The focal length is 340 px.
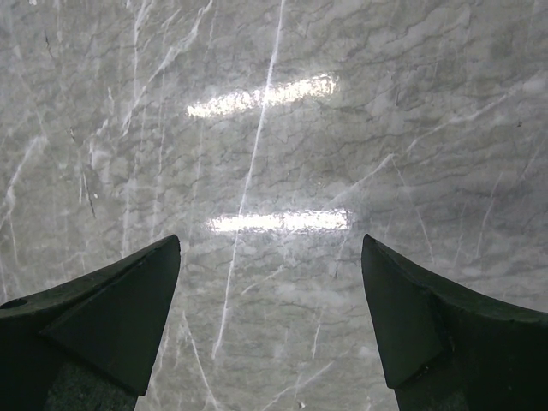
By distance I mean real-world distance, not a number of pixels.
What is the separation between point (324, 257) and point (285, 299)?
47 mm

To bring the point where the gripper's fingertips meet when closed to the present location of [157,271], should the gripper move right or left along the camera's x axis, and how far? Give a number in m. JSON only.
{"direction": "left", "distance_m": 0.040}

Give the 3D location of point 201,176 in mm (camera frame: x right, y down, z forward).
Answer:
(-58, -20, 245)

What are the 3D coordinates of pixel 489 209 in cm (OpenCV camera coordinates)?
(11.3, 0.3, 18.1)

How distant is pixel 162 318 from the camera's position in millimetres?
128

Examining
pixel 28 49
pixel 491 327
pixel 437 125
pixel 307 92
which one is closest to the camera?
pixel 491 327

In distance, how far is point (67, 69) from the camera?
266 millimetres

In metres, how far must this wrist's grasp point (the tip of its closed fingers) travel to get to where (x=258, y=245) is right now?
0.094

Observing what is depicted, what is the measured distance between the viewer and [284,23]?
19.5 centimetres

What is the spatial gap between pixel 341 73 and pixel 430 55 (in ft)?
0.154

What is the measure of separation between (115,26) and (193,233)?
16.0cm

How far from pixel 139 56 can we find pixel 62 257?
8.65 inches

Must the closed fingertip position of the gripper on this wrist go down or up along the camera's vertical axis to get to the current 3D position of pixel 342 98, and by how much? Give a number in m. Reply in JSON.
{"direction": "up", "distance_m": 0.079}

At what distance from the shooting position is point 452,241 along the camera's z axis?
19.2cm

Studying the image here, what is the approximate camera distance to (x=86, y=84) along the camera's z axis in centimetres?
26.3

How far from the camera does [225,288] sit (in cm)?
26.4

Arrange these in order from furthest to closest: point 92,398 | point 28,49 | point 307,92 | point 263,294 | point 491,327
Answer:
point 28,49 > point 263,294 > point 307,92 > point 92,398 > point 491,327

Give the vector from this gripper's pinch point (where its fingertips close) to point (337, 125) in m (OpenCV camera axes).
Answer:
(0.039, -0.065, 0.050)

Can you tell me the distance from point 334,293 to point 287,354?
2.76 inches

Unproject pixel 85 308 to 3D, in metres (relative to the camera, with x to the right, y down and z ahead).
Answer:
(-0.046, 0.025, 0.078)

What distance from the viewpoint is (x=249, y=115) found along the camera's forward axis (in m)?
0.218

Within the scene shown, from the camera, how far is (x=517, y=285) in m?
0.185

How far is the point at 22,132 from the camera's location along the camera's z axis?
0.306m

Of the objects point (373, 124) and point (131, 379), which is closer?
point (131, 379)

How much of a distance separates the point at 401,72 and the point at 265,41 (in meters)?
0.082

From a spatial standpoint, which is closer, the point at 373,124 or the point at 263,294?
the point at 373,124

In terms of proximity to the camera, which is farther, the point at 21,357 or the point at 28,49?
the point at 28,49
